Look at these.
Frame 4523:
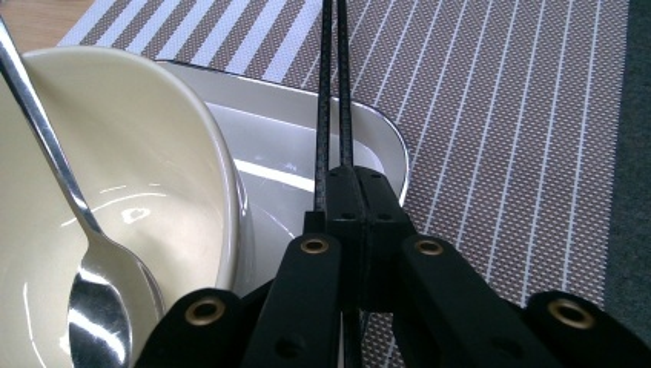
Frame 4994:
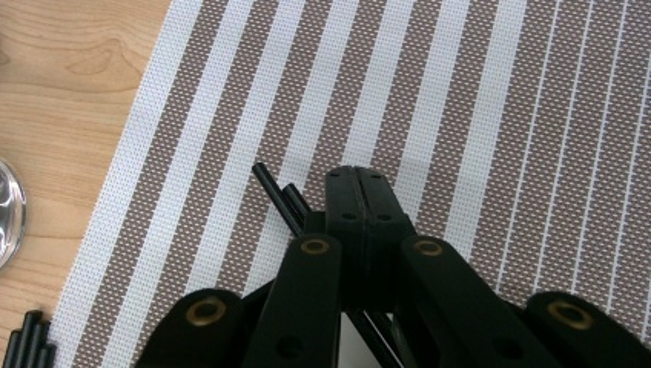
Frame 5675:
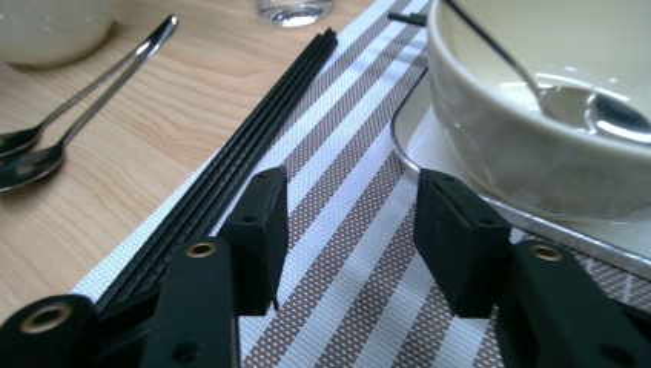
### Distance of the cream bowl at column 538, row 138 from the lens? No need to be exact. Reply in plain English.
Relative to the camera, the cream bowl at column 538, row 138 sits at a depth of 91mm.

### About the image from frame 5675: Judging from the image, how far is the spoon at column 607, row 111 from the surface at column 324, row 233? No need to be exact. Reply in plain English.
Between the spoon at column 607, row 111 and the surface at column 324, row 233, the distance is 130mm.

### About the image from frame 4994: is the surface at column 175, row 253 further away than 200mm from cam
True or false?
False.

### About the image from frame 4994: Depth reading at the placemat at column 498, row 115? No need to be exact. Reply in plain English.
The distance between the lens and the placemat at column 498, row 115 is 132mm.

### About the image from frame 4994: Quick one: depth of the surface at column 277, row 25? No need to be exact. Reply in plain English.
From where the picture was taken, the surface at column 277, row 25 is about 144mm away.

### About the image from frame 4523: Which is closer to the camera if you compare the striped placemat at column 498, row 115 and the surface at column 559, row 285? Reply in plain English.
The striped placemat at column 498, row 115 and the surface at column 559, row 285 differ in depth, and the closer of them is the surface at column 559, row 285.

